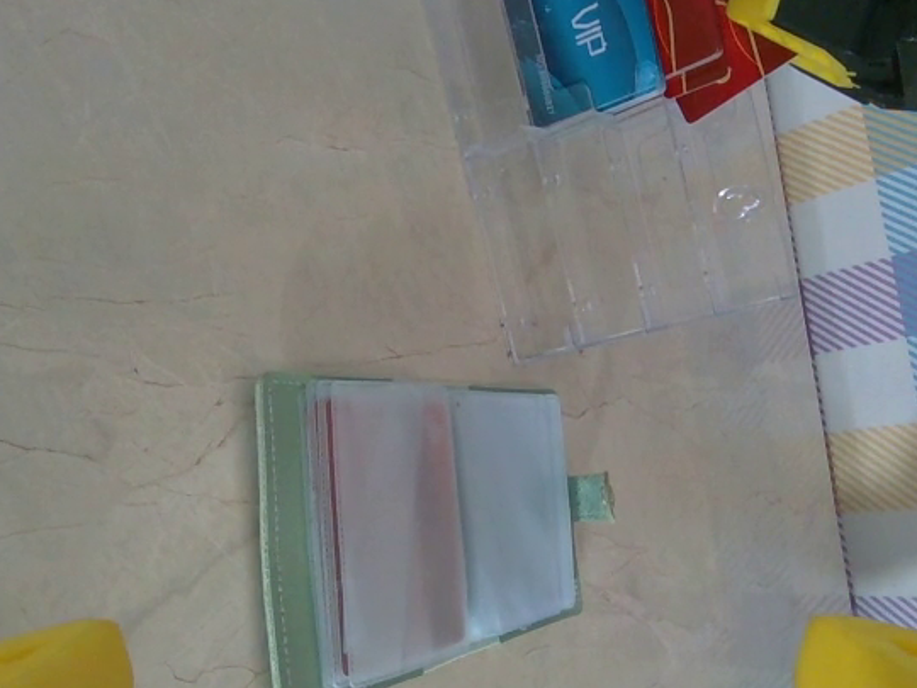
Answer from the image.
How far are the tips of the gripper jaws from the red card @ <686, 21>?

about 27.7 cm

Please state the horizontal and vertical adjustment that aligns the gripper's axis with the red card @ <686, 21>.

9.4 cm right and 9.4 cm up

